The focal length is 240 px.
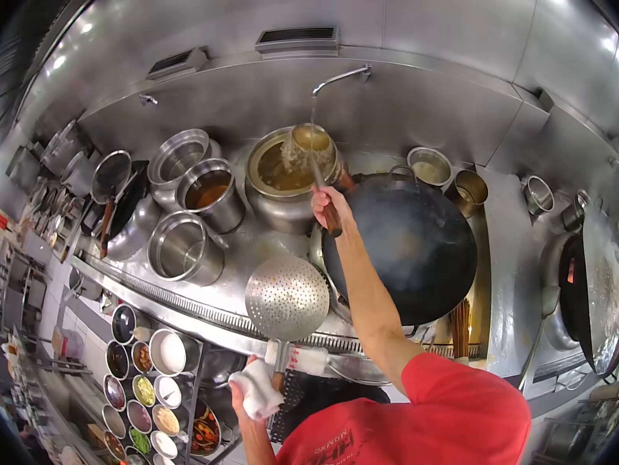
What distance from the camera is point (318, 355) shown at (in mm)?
607

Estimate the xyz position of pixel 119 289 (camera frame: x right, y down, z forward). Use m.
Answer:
(-0.811, 0.246, 0.755)

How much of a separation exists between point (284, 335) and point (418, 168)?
0.82 metres

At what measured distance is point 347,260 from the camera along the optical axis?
46.2 cm

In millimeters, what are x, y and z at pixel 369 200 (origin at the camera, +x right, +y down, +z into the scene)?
(190, -102, 732)

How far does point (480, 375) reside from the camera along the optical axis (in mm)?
177

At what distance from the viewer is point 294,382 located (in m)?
1.20

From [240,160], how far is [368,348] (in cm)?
99.3

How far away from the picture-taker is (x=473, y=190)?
2.602 ft

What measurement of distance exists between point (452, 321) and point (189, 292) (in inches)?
37.34

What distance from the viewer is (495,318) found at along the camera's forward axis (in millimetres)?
584

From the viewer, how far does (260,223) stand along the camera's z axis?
0.90m

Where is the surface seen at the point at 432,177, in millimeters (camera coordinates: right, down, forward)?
(519, -230, 888)

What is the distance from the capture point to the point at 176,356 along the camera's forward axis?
0.56 m

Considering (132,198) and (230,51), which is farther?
(132,198)

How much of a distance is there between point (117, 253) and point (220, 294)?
0.62 metres

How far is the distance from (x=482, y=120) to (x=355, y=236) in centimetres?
79.1

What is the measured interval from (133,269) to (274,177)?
78.5 centimetres

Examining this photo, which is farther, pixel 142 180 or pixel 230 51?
pixel 142 180

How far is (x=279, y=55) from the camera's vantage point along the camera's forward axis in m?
0.64
